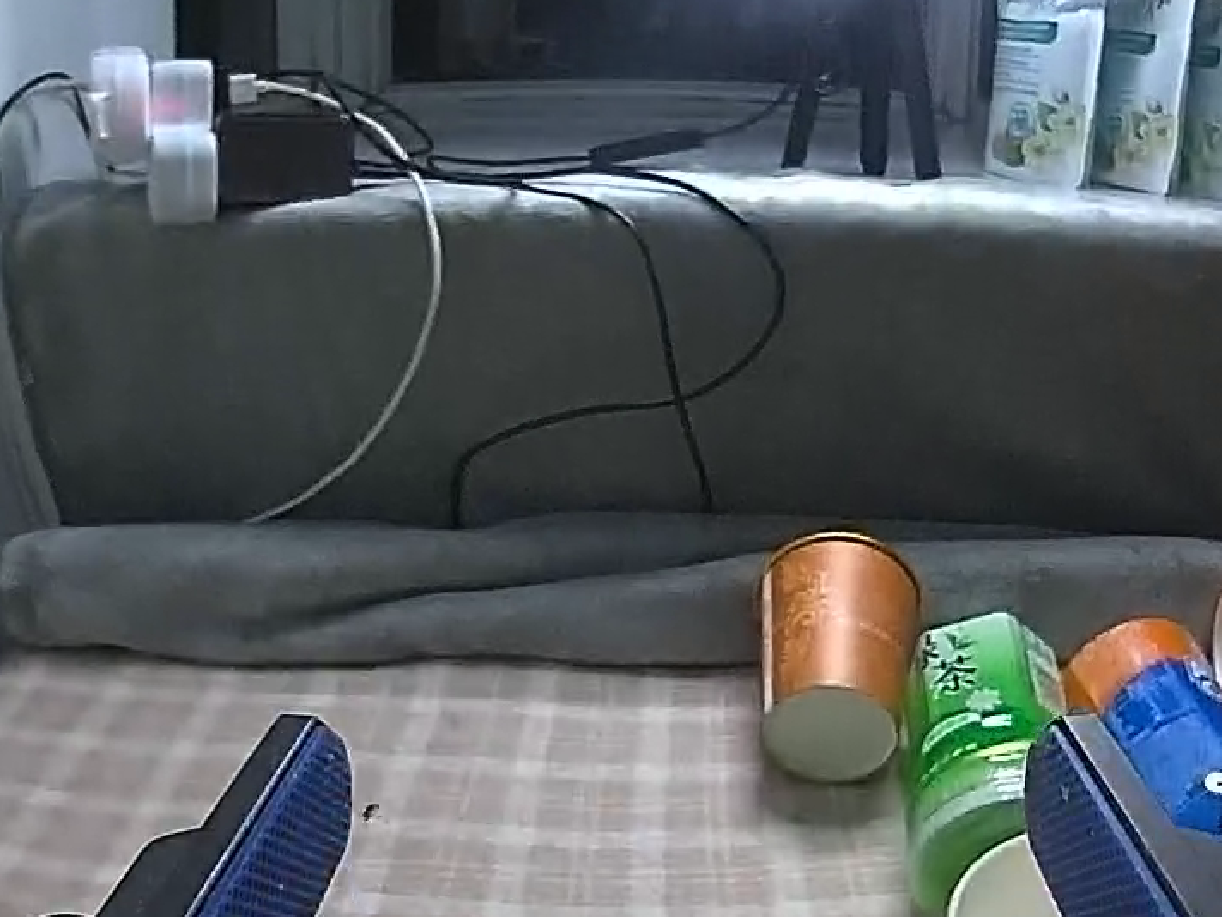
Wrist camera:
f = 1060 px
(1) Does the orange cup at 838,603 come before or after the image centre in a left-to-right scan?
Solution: after
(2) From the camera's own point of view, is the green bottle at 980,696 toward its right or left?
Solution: right
